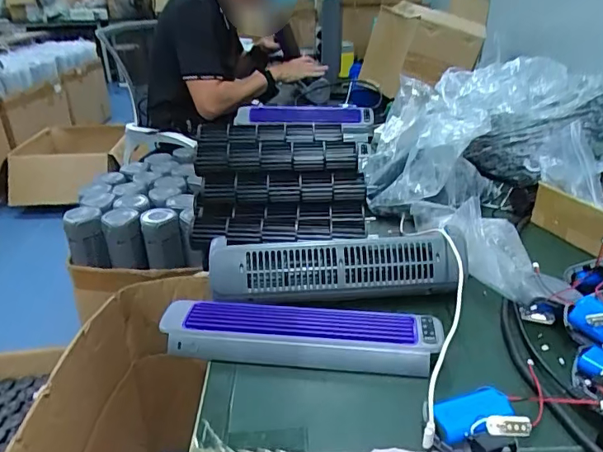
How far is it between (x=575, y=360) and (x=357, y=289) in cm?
23.2

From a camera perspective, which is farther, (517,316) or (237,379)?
(517,316)

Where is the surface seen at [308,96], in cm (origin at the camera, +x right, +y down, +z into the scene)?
(2.0, -34.4, 128.0)

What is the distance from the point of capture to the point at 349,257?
1.885 feet

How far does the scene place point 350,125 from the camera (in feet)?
3.000

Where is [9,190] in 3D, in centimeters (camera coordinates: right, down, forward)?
(-125.6, -15.1, 206.9)

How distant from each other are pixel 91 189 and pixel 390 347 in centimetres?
83.6

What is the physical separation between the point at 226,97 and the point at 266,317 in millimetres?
785

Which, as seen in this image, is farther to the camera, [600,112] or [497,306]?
[600,112]

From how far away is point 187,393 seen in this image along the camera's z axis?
41.58 inches

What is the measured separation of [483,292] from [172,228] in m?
0.633

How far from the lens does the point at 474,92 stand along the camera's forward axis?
819 millimetres

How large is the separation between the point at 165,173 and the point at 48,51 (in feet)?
5.871

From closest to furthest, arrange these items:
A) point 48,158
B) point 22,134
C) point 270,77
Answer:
point 270,77, point 48,158, point 22,134

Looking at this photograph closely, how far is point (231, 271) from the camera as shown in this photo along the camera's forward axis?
0.560 metres

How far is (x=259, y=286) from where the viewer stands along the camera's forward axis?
0.556m

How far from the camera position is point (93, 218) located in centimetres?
97.6

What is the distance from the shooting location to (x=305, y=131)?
718 millimetres

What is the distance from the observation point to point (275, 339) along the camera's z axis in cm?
50.1

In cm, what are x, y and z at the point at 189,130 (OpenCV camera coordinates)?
(-30.9, -26.2, 132.4)

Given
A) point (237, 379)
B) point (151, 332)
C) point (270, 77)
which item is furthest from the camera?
point (270, 77)

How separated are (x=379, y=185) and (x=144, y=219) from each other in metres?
0.475

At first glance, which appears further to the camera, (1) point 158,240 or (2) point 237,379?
(1) point 158,240
